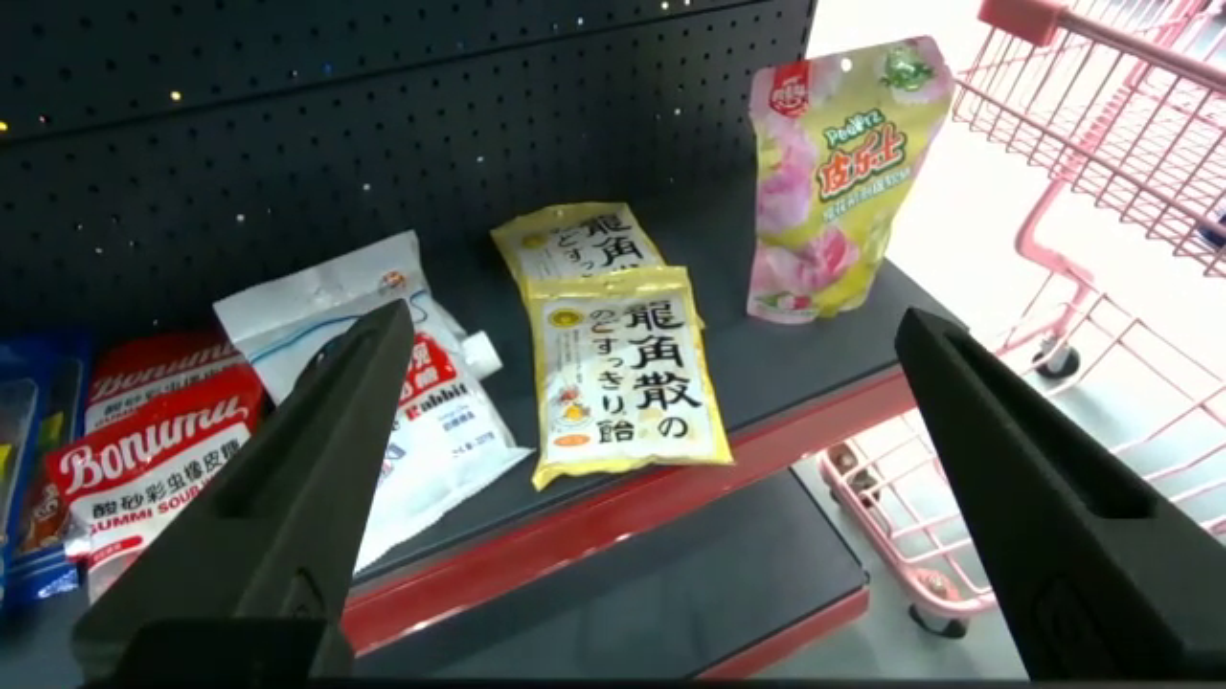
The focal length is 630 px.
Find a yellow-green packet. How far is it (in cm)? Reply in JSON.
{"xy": [627, 408], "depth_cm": 43.1}
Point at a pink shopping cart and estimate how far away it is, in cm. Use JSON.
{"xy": [1092, 87], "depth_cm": 46.7}
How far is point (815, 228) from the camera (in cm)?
45.8
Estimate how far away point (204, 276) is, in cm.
50.4
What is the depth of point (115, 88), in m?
0.399
